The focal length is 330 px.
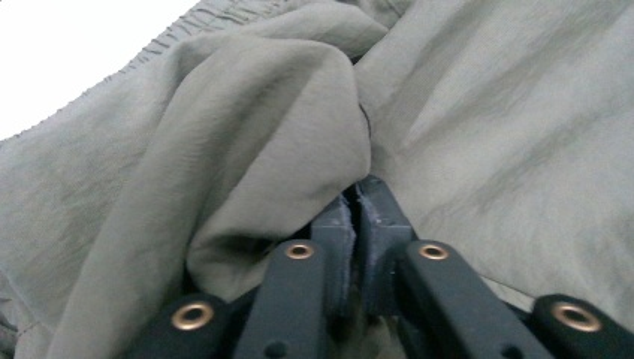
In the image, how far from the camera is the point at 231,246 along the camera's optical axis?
86mm

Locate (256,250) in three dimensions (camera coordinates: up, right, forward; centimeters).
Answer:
(-1.9, -1.7, 8.9)

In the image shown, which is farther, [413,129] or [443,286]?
[413,129]

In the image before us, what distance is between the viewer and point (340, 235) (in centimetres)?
8.1

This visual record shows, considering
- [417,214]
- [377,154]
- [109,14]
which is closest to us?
[417,214]

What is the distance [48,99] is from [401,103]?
176 mm

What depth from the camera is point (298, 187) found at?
87 mm

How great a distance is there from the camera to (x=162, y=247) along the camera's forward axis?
0.08 metres

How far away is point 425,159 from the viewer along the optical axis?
0.13 metres

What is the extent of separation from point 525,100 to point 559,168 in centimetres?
3.4

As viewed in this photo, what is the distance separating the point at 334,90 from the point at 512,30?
12.1cm

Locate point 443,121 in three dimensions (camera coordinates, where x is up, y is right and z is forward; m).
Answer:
(0.024, 0.053, 0.137)

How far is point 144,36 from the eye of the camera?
18.1cm

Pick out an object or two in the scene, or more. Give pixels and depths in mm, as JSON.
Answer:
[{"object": "cloth", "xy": [299, 150], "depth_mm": 88}]

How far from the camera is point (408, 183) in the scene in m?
0.13

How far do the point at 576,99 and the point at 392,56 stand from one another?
0.08m

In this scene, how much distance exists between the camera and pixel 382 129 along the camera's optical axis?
142 mm

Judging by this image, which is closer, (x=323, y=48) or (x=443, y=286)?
(x=443, y=286)
